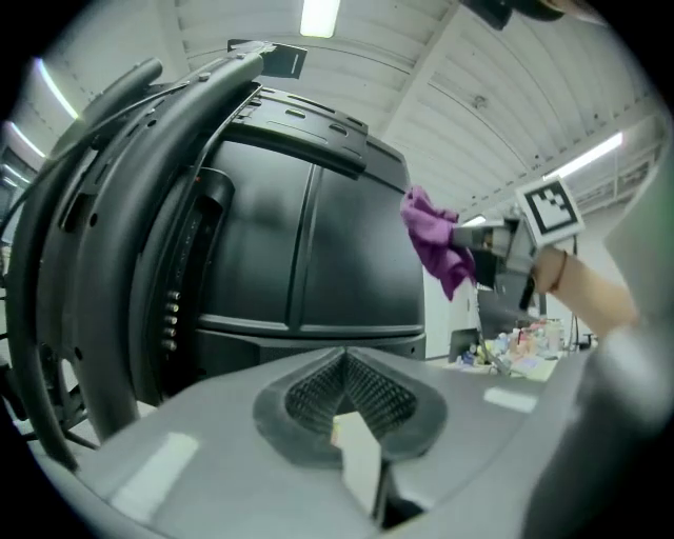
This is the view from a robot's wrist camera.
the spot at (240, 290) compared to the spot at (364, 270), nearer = spot at (240, 290)
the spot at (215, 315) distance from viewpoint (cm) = 16.4
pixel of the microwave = not visible
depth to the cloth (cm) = 19.7
